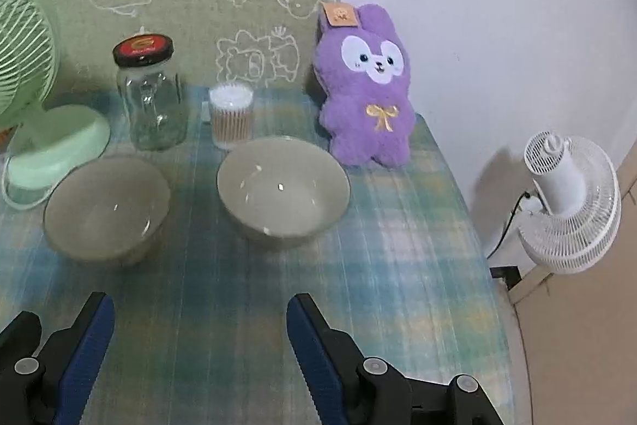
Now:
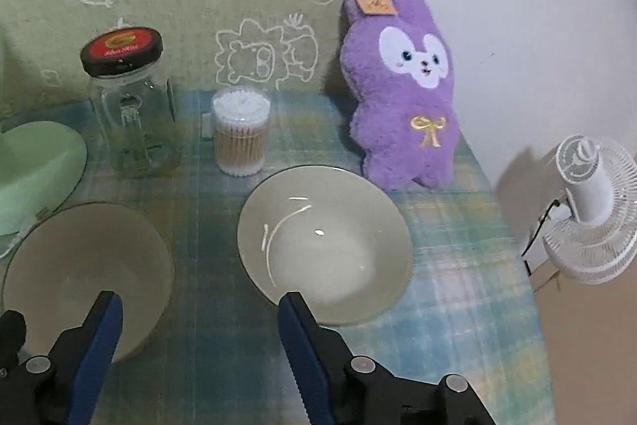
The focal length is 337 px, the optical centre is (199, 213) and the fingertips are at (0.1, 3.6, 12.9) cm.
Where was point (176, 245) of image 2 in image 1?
[176, 197]
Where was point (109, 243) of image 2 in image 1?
[126, 185]
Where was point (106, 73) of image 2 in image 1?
[131, 66]
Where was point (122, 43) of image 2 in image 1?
[143, 45]
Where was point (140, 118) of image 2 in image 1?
[155, 102]
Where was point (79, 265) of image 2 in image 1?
[102, 202]
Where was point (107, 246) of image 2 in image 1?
[125, 187]
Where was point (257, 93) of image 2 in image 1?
[247, 87]
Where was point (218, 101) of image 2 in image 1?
[214, 92]
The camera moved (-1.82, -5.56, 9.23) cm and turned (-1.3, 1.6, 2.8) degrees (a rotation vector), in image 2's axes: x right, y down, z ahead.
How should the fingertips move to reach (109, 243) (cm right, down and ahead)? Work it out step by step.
Same point in image 1: (126, 185)
Lens distortion: small
Without the rotation = (126, 185) rotated by (1.3, -1.6, -2.8) degrees = (114, 181)
Parallax in y = 181 - 243 = -62 px
Pixels from centre = 181 - 213 = -32 px
Depth = (focal length · move down - pixels from centre · move ahead) / parallax = (337 · (-5.56) - (-32) · 9.23) / (-62) = (-1873.72 - (-295.36)) / (-62) = -1578.36 / (-62) = 25.5 cm
Right of the camera ≈ -7.0 cm
Down from the camera ≈ 2.3 cm
Offset = (right, down, depth) - fingertips = (-7.0, 2.3, 25.5) - (0.1, 3.6, 12.9) = (-7.1, -1.3, 12.6) cm
Is that point where the fingertips would close? no
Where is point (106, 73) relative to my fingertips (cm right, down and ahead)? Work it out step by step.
Same point in image 1: (131, 66)
Lens distortion: too large to triangulate
Depth by eye ≈ 24.5 cm
Right of the camera ≈ -7.4 cm
Down from the camera ≈ -11.2 cm
Offset = (right, down, depth) - fingertips = (-7.4, -11.2, 24.5) - (0.1, 3.6, 12.9) = (-7.5, -14.8, 11.6) cm
Is that point where the fingertips would close? no
